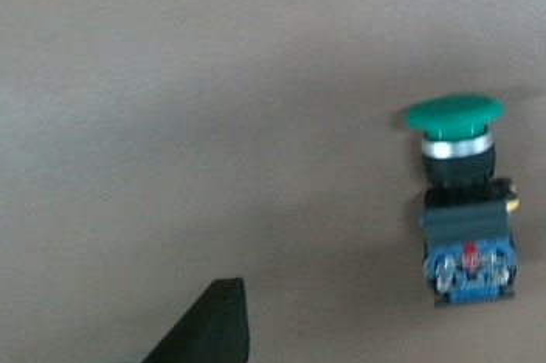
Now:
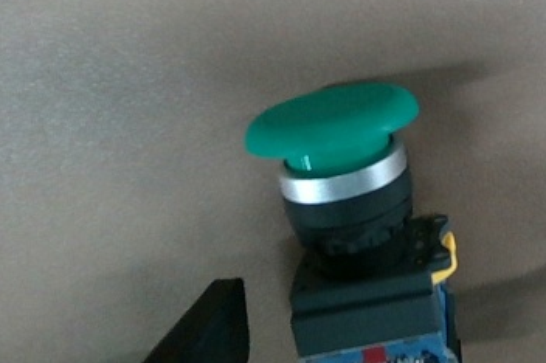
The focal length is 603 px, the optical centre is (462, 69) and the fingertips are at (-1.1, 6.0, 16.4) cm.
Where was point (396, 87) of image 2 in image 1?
[484, 97]
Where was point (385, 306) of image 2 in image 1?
[476, 221]
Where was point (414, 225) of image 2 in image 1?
[492, 182]
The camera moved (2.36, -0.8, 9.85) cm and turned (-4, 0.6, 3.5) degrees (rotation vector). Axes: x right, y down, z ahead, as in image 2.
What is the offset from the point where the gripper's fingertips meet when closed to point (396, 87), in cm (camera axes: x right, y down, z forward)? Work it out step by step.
Match in image 1: (484, 97)
Lens distortion: small
Corrected for the turn = (484, 97) rotated by (4, -0.6, -3.5) degrees = (478, 54)
Disparity in x = 478 - 396 = 82 px
Pixels from centre = 478 - 462 = 16 px
Depth = (focal length * move right - pixels from centre * move ahead) / disparity = (603 * 2.36 - 16 * 9.85) / 82 = (1423.08 - 157.6) / 82 = 1265.48 / 82 = 15.4 cm
Right of the camera = (x - centre x) * depth / focal length = (396 - 462) * 15.4 / 603 = -1.7 cm
Down from the camera = (y - centre y) * depth / focal length = (87 - 69) * 15.4 / 603 = 0.5 cm
From the fingertips = (right, down, depth) - fingertips = (-1.7, 0.5, 15.4) - (-1.1, 6.0, 16.4) = (-0.6, -5.5, -1.0) cm
Between the fingers? no
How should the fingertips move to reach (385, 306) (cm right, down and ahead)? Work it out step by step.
Match in image 1: (476, 221)
Lens distortion: small
Corrected for the turn = (476, 221) rotated by (4, -0.6, -3.5) degrees = (477, 176)
Disparity in y = 176 - 306 = -130 px
Pixels from centre = 176 - 69 = 107 px
Depth = (focal length * move down - pixels from centre * move ahead) / disparity = (603 * (-0.8) - 107 * 9.85) / (-130) = (-482.4 - 1053.95) / (-130) = -1536.35 / (-130) = 11.8 cm
Right of the camera = (x - centre x) * depth / focal length = (385 - 462) * 11.8 / 603 = -1.5 cm
Down from the camera = (y - centre y) * depth / focal length = (306 - 69) * 11.8 / 603 = 4.6 cm
From the fingertips = (right, down, depth) - fingertips = (-1.5, 4.6, 11.8) - (-1.1, 6.0, 16.4) = (-0.4, -1.4, -4.6) cm
Between the fingers? no
